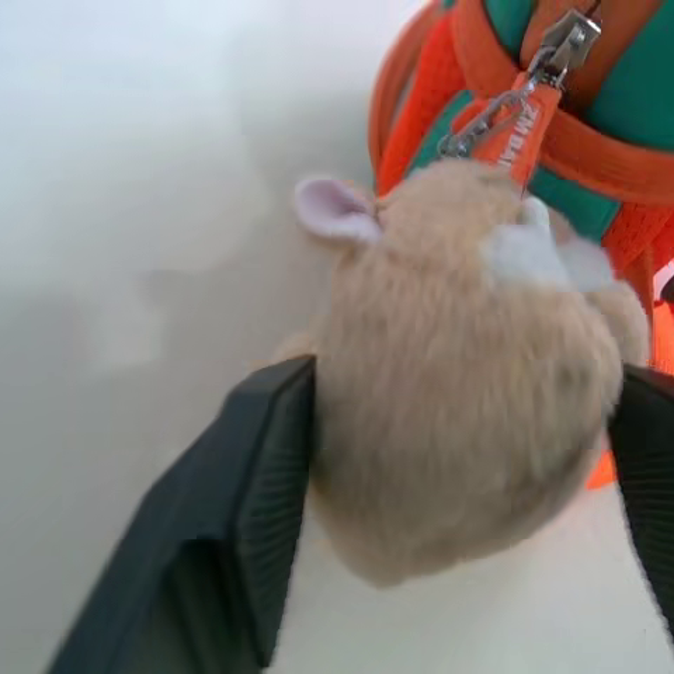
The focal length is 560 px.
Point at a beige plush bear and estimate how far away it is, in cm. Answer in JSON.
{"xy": [464, 407], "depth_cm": 8.1}
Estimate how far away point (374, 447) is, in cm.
8.6
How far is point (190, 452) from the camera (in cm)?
7.0
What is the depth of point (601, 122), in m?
0.13
